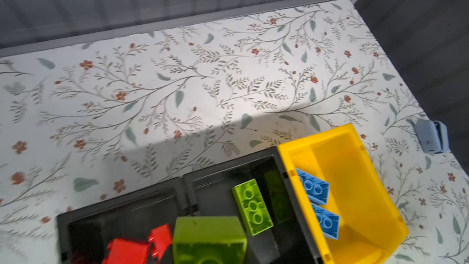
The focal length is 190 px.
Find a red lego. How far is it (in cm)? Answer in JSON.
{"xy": [125, 261], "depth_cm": 21.1}
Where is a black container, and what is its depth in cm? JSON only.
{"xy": [285, 249], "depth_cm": 24.5}
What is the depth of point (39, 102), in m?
0.28
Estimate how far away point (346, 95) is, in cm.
37.4
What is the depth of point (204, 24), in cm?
36.9
